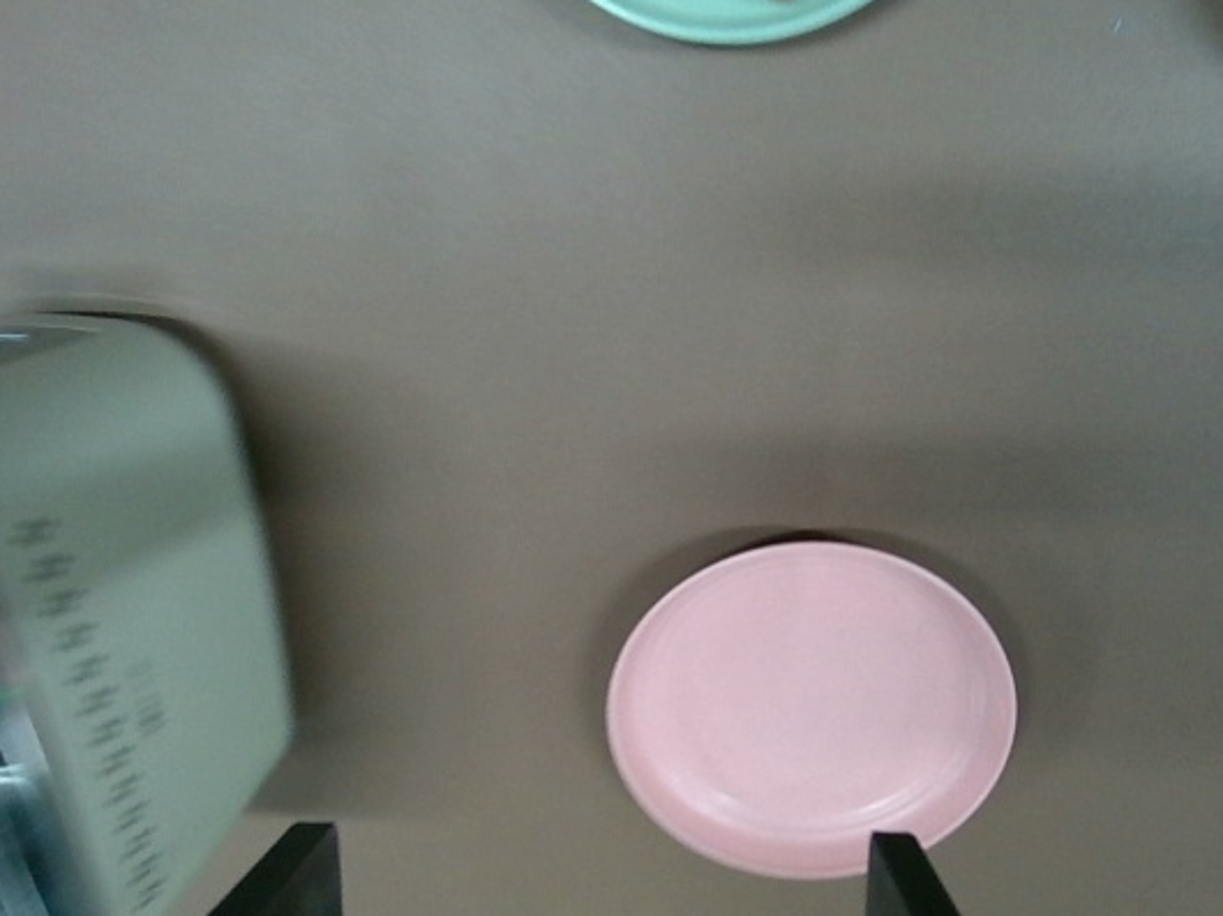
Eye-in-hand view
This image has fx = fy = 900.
The real width of the pink plate is roughly 20.0 centimeters.
The pink plate is at a depth of 46.0 centimeters.
